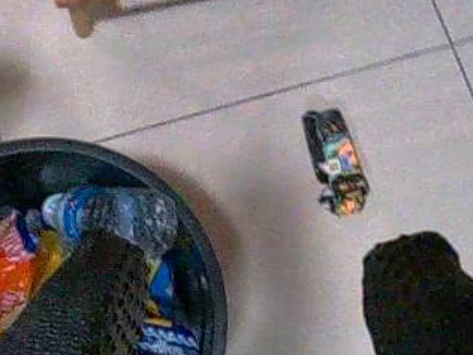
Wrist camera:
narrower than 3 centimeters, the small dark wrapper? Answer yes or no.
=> no
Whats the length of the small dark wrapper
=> approx. 12.0 centimeters
